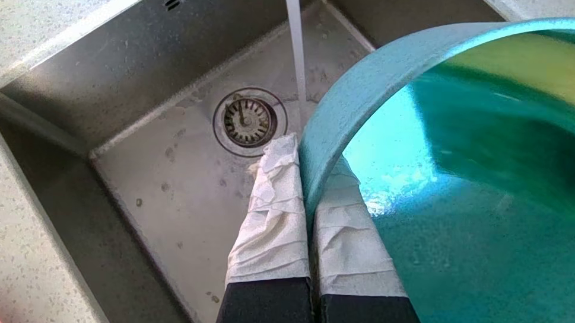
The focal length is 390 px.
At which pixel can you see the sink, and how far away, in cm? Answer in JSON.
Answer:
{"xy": [167, 98], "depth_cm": 59.3}

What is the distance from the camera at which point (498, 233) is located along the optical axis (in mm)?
184

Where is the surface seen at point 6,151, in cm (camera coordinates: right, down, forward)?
(-27.4, -1.0, 35.6)

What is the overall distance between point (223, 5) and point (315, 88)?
0.614ft

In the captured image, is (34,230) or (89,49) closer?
(34,230)

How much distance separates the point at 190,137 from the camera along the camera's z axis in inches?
23.13

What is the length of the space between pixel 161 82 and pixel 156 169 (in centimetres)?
13.0

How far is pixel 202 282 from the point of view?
1.723ft

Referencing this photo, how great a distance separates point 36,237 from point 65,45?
0.687 feet

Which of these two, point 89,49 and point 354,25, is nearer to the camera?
point 89,49

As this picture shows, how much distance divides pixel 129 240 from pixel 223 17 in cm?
33.6

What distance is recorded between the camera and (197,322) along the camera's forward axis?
1.668 feet

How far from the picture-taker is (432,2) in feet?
1.64

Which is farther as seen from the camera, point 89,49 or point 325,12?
point 325,12

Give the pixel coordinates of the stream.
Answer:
[294, 33]

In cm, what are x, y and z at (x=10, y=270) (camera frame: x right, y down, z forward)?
(-24.2, 9.5, 31.8)

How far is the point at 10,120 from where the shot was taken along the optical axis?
0.40 meters

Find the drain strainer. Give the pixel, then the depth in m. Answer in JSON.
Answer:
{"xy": [249, 122], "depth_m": 0.597}

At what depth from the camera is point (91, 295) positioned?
0.32 m

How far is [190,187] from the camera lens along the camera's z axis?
22.25 inches
